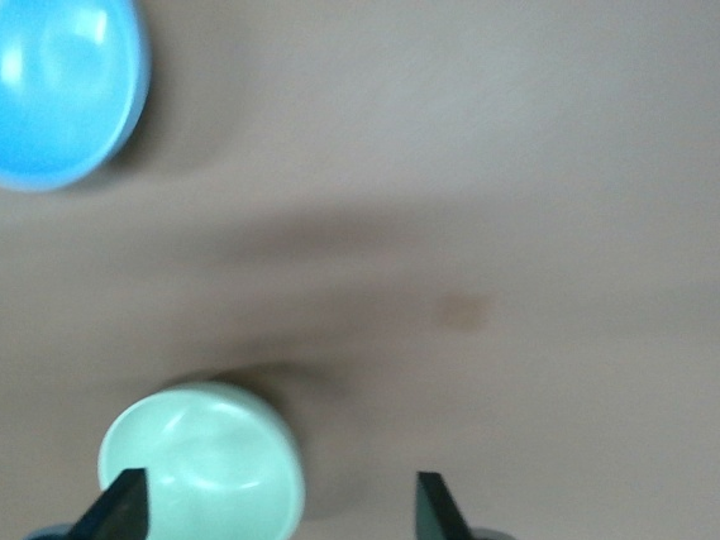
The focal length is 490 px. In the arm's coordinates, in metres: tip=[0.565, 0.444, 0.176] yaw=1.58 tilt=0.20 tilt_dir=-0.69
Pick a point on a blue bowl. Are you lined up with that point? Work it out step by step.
Blue bowl: at (29, 87)
Going straight down, the gripper lands at: (332, 325)
Error right in the image ~ -0.185 m
Error up in the image ~ 0.154 m
Image right, in the arm's axes = (cos(yaw), sin(yaw)) = (cos(1.58), sin(1.58)) = (-0.009, 1.000)
Image up, in the arm's axes = (-sin(yaw), cos(yaw)) = (-1.000, -0.009)
Move = error right * image right + error up * image up = -0.185 * (-0.009, 1.000) + 0.154 * (-1.000, -0.009) = (-0.152, -0.186) m
Target = tip + move = (0.565, 0.444) + (-0.152, -0.186) = (0.413, 0.258) m
Distance to move = sqrt((-0.152)**2 + (-0.186)**2) = 0.240 m
Lined up (within 0.02 m)? 0.240 >= 0.02, so no
